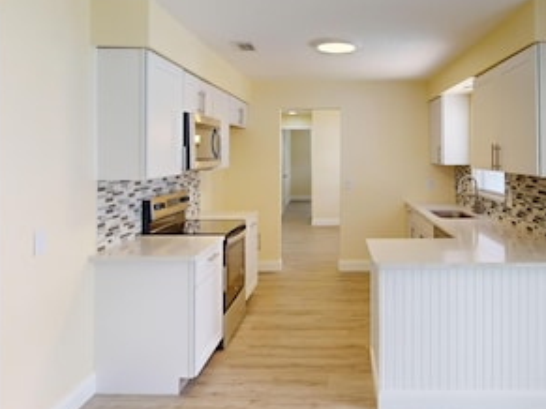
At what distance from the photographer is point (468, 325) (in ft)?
10.1

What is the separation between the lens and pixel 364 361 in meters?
3.95

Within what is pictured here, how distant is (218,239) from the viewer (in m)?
4.15

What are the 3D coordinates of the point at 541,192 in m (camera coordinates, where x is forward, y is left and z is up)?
(3.93, -2.02, 0.09)

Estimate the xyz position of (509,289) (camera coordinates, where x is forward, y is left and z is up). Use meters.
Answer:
(3.02, -1.36, -0.49)

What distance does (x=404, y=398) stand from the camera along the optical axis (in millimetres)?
3102

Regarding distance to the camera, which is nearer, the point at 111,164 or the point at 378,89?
the point at 111,164

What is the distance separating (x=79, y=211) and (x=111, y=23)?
1.15 metres

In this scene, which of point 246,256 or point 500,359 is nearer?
point 500,359

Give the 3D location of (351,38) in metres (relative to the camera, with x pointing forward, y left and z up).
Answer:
(4.36, -0.64, 1.33)

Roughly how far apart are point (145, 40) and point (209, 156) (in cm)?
167

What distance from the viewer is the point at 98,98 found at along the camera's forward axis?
139 inches

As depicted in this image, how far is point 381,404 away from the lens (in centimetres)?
312

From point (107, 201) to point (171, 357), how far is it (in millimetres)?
1111

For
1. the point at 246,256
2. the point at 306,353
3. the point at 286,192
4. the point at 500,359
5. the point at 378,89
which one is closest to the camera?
the point at 500,359

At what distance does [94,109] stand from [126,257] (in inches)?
36.7

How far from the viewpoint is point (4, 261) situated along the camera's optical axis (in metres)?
2.66

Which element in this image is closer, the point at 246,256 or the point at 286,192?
the point at 246,256

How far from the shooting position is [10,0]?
270 centimetres

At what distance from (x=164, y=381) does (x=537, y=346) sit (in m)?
2.26

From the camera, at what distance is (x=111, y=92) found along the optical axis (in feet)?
11.6

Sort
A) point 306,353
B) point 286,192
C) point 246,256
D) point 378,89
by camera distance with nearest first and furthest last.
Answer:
1. point 306,353
2. point 246,256
3. point 378,89
4. point 286,192

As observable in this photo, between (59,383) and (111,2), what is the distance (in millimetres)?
2230
